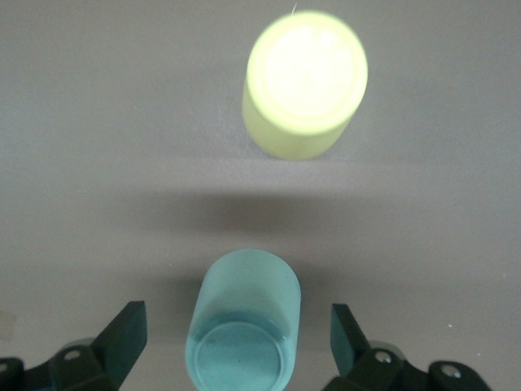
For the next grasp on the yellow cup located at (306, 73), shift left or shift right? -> Right
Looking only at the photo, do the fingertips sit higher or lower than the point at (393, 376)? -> Higher
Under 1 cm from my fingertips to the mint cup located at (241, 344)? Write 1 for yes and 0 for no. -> 0
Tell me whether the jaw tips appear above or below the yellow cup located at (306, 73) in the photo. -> Below
